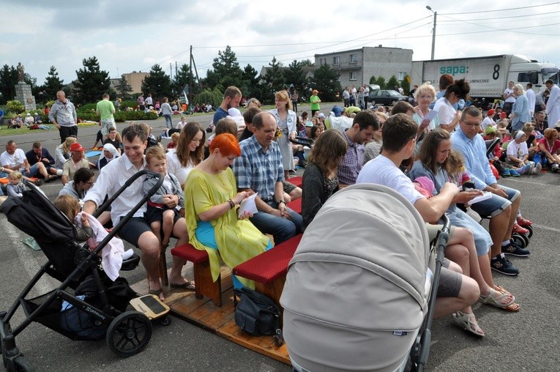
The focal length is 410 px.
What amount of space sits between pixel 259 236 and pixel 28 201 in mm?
1995

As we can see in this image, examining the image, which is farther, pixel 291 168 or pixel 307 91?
pixel 307 91

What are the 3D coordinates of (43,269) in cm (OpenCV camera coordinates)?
(-202, 72, 348)

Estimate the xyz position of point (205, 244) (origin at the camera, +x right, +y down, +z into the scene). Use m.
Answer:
(-0.72, 0.57, 3.91)

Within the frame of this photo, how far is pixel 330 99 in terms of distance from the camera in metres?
52.1

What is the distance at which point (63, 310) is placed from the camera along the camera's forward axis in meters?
3.37

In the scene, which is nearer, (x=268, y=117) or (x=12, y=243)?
(x=268, y=117)

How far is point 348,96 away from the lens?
3178cm

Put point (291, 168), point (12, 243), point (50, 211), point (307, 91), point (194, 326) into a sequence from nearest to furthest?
point (50, 211) < point (194, 326) < point (12, 243) < point (291, 168) < point (307, 91)

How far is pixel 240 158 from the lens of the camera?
440 cm

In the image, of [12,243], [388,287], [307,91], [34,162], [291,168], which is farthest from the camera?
[307,91]

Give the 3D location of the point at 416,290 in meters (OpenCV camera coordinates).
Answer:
(0.67, 0.51, 2.00)

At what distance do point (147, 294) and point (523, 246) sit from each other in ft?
15.7

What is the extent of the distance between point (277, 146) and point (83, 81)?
5364cm

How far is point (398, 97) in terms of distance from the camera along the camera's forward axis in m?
34.5

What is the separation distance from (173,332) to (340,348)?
2.27 meters

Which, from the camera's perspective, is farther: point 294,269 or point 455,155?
point 455,155

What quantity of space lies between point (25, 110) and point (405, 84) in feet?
133

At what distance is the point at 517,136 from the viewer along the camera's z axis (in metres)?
10.3

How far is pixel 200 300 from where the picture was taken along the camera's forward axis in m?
4.13

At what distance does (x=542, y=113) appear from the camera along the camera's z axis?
45.7 ft

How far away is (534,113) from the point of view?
15.9 metres

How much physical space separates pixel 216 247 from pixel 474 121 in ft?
11.2
